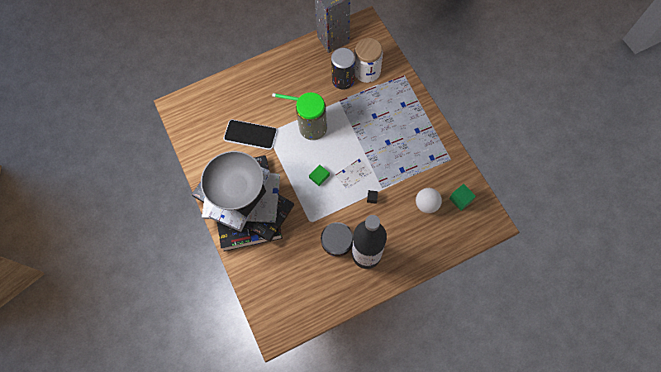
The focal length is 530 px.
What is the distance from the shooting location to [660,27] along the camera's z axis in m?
2.461

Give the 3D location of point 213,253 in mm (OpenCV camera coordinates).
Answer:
(-523, 301, 2343)

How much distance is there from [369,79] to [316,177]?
340 mm

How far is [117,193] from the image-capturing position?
2453 millimetres

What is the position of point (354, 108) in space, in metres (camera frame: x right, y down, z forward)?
(0.068, -0.223, 1.524)

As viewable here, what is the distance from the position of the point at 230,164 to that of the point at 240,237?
20.1 cm

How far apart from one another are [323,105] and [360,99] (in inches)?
7.77

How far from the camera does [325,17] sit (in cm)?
144.1

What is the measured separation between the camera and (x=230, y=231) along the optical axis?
4.488 feet

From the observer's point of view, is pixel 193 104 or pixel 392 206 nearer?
pixel 392 206

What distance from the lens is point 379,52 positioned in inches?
57.16

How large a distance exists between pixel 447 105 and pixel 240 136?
1383 mm

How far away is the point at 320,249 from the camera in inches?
54.42

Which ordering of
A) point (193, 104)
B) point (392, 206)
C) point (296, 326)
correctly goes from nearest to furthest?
point (296, 326) < point (392, 206) < point (193, 104)

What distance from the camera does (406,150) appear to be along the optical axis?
1474 mm

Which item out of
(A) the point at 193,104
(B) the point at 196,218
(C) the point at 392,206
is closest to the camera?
(C) the point at 392,206

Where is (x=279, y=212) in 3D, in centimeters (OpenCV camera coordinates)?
(-13.2, 7.0, 136.1)

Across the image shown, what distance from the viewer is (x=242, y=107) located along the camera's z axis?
1.534m

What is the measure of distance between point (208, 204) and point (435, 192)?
0.587 metres

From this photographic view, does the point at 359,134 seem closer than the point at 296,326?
No

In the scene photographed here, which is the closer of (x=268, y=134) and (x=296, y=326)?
(x=296, y=326)

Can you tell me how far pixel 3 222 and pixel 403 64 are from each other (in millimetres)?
2004

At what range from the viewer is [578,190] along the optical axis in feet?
7.898
